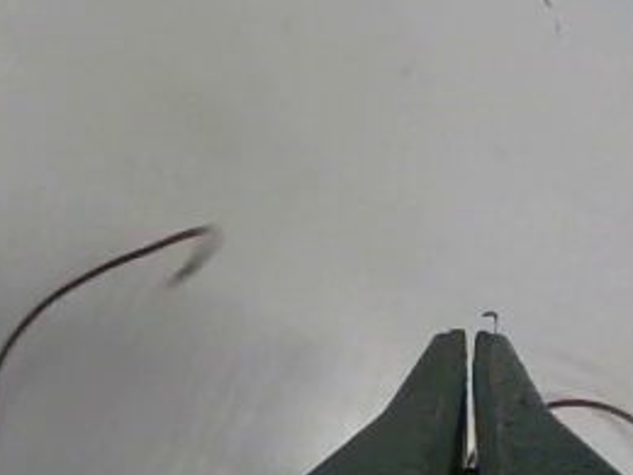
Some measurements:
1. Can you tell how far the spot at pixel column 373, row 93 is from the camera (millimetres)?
263
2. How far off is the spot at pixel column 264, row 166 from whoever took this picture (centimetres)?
26
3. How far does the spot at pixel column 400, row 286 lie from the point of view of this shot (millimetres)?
255
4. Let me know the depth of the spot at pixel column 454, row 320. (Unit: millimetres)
255
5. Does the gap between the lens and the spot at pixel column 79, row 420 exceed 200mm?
yes
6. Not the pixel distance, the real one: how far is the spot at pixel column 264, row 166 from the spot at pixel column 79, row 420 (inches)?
3
